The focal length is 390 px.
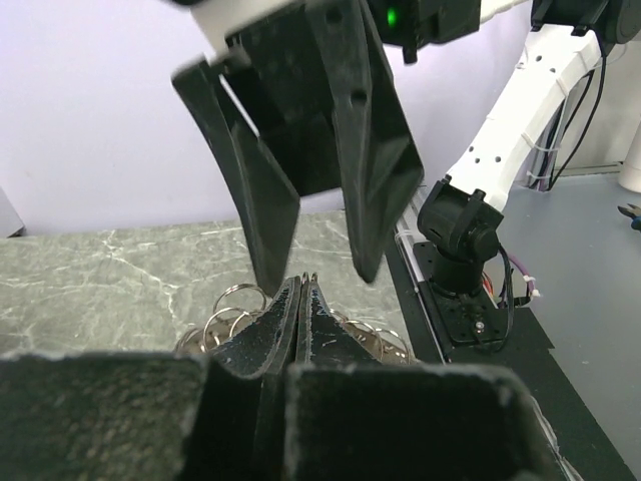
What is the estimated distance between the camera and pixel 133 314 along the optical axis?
1.779 ft

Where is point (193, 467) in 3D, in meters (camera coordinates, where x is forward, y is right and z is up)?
(0.035, -0.011, -0.020)

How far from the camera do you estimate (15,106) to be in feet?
2.11

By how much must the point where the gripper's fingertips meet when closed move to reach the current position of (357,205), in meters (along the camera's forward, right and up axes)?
(0.017, 0.022, 0.033)

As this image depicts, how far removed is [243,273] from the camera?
0.60 m

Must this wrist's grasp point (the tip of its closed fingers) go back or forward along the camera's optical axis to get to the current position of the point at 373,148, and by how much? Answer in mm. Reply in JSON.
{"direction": "forward", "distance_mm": 37}

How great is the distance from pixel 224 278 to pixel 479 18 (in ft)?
1.51

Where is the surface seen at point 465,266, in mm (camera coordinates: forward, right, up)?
(477, 178, -28)

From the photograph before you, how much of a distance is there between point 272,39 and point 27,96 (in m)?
0.66

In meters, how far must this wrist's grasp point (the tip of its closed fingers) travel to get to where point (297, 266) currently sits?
0.46

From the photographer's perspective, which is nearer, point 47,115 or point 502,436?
point 502,436

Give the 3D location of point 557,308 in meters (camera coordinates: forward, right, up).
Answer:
(0.492, 0.302, -0.083)

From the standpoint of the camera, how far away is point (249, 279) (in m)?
0.59

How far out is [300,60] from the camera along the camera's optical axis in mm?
185

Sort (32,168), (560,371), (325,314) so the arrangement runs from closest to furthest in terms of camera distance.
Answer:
(325,314), (560,371), (32,168)

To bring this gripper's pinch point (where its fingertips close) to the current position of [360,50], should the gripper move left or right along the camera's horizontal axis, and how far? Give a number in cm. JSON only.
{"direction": "right", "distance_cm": 2.3}

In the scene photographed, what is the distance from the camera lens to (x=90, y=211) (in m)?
0.76

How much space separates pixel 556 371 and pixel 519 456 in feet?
1.55

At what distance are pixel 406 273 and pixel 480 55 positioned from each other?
0.38 metres

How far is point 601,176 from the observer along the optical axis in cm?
76.1

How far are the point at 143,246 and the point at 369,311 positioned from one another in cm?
41.4

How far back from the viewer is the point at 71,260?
660 mm

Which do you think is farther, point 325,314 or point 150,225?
point 150,225

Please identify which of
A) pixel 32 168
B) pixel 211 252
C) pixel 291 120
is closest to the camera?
pixel 291 120

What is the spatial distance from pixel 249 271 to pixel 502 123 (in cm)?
39.3

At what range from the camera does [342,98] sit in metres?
0.17

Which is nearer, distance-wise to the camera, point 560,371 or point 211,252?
point 560,371
